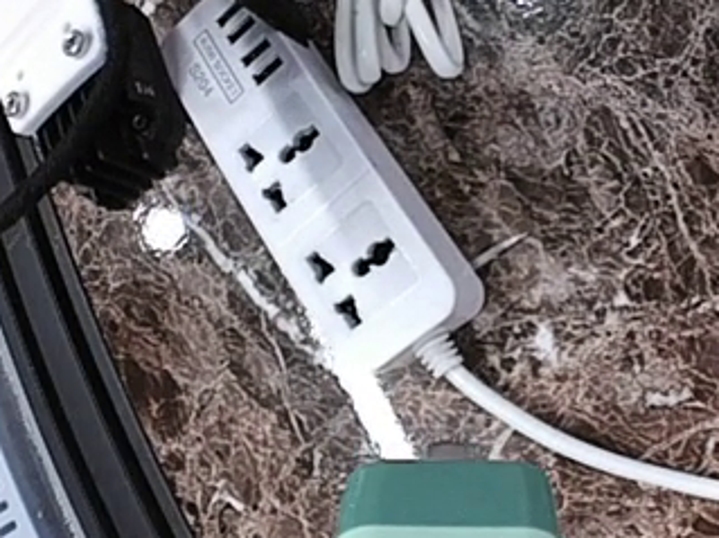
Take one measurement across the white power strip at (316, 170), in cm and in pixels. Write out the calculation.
True size ≈ 5.4 cm
Edges: (247, 211), (377, 136)
Apparent size = √((377 − 247)² + (211 − 136)²) = 150 px
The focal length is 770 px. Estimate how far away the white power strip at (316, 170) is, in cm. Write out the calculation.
Distance = focal length × true size / apparent size = 770 × 5.4 / 150 = 27.7 cm
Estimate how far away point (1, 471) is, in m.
0.33
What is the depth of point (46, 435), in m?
0.32
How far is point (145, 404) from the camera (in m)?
0.31
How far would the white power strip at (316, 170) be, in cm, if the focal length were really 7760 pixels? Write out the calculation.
Distance = focal length × true size / apparent size = 7760 × 5.4 / 150 = 279.4 cm
